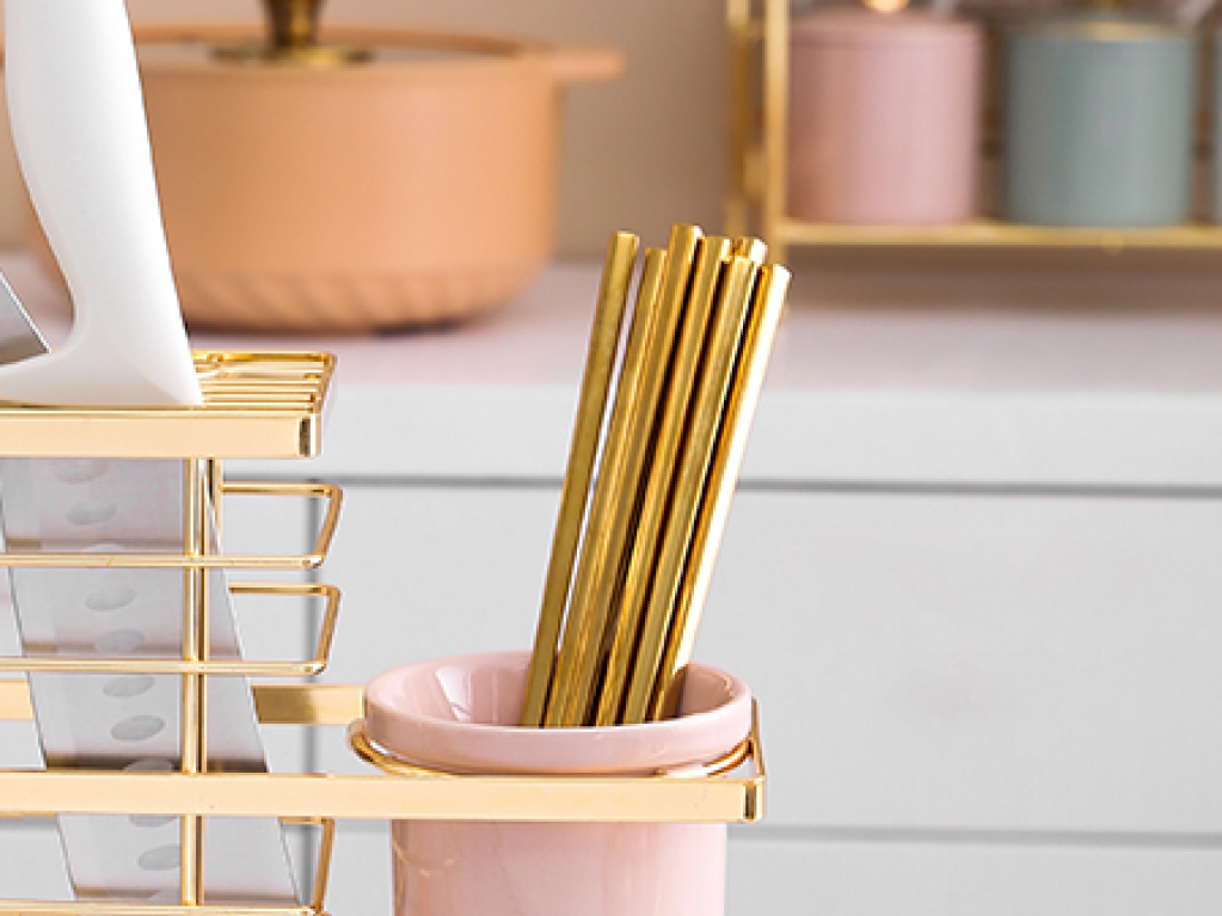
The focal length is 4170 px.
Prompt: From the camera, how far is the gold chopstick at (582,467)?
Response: 1004 millimeters.

